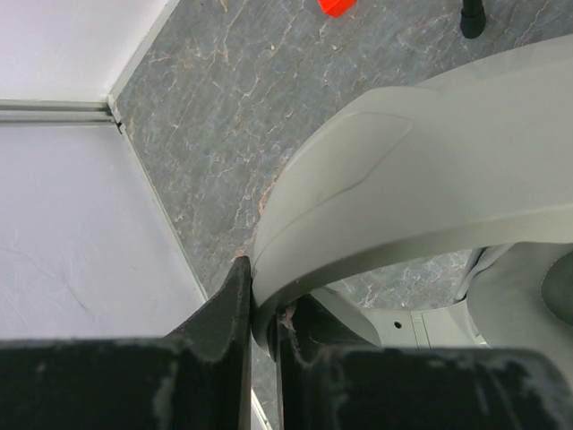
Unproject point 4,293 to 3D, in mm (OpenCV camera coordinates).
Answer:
(-365, 101, 479)

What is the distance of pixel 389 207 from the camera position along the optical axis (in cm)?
7.2

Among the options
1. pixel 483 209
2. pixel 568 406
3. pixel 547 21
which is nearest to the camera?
pixel 568 406

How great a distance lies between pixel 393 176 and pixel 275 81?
1.322 ft

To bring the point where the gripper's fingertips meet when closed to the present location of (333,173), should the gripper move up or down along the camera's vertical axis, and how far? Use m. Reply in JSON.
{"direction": "up", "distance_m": 0.028}

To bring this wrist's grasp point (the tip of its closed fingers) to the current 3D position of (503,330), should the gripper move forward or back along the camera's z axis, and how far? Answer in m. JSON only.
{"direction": "forward", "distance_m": 0.026}

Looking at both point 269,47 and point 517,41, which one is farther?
point 269,47

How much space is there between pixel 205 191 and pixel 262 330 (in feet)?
1.580

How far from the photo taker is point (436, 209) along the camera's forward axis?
0.220ft

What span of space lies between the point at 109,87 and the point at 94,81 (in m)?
0.029

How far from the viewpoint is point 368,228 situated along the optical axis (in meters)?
0.073

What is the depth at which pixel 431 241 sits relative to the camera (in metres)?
0.066

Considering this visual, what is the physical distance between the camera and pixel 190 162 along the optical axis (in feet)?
1.835

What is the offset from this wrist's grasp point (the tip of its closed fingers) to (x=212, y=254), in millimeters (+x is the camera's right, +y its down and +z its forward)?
(-102, 40, 421)

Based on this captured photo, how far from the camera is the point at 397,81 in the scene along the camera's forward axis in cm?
37.0

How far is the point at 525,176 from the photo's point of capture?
0.062 m

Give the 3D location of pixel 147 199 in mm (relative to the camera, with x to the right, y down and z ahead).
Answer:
(-253, -28, 691)

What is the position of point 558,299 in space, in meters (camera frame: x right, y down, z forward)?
(0.116, 0.036, 0.168)

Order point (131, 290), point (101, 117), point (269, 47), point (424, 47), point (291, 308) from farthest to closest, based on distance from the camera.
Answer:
point (101, 117) → point (131, 290) → point (269, 47) → point (424, 47) → point (291, 308)

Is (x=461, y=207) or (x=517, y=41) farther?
(x=517, y=41)

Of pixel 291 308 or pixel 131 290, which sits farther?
pixel 131 290

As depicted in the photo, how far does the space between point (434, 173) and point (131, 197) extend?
2.216ft

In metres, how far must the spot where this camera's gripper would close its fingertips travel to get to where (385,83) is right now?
0.289

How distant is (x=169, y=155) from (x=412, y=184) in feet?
1.824

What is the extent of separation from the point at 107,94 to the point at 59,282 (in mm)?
331

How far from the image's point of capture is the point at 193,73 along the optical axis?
0.522 metres

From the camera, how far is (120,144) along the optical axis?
2.270 feet
